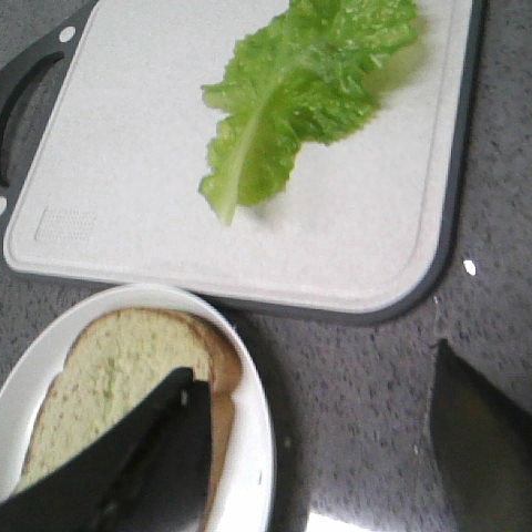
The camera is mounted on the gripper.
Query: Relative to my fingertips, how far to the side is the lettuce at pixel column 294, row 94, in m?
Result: Close to 0.012 m left.
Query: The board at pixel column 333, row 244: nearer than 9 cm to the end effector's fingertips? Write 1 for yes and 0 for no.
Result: 0
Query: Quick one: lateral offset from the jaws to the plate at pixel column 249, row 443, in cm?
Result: Best guess: 3.0 cm left.
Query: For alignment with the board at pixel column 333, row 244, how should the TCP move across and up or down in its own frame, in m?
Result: You'd move 0.009 m right and 0.023 m down.
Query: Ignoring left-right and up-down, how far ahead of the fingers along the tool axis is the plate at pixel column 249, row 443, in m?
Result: 0.111 m more.
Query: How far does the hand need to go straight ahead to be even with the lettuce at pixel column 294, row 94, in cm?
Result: Looks like 22.2 cm.
